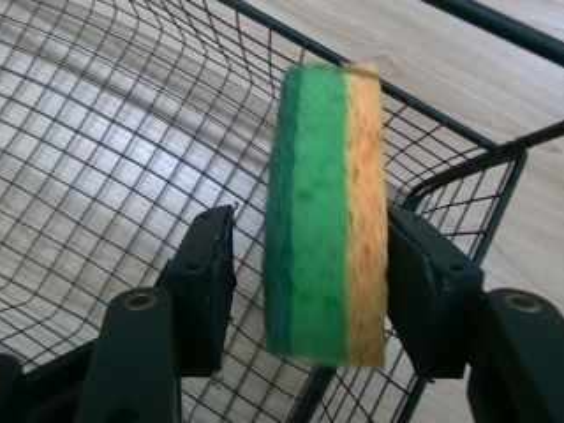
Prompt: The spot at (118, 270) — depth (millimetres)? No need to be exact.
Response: 177 millimeters

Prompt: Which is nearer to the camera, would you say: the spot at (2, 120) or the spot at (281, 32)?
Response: The spot at (281, 32)

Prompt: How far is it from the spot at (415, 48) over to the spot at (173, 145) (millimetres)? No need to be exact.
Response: 136 millimeters

